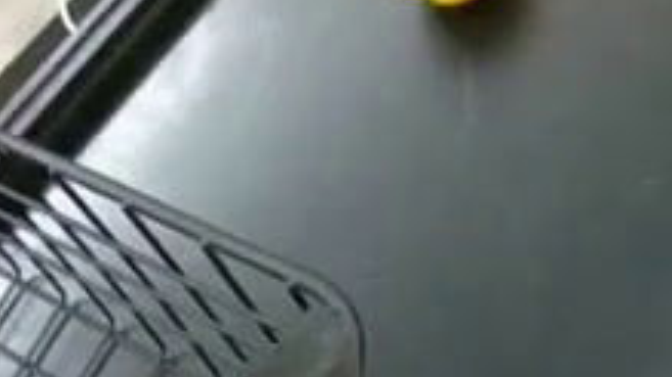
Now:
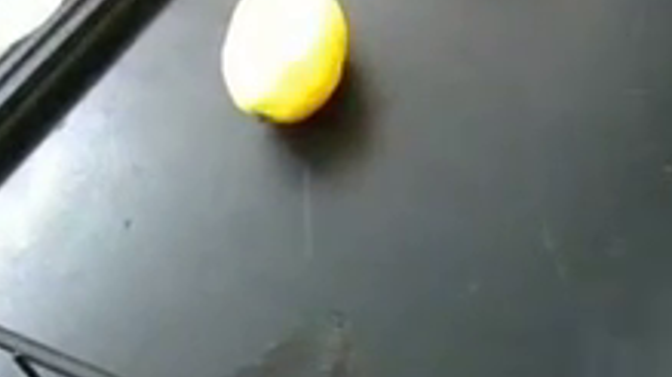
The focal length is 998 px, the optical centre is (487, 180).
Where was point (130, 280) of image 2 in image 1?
[289, 166]
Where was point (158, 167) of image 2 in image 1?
[314, 50]
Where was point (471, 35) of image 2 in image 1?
out of view
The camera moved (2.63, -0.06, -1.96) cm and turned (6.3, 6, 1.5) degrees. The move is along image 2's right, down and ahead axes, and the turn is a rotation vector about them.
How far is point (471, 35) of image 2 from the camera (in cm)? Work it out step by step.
In image 1: out of view, so can't triangulate
Estimated depth ≈ 44.2 cm
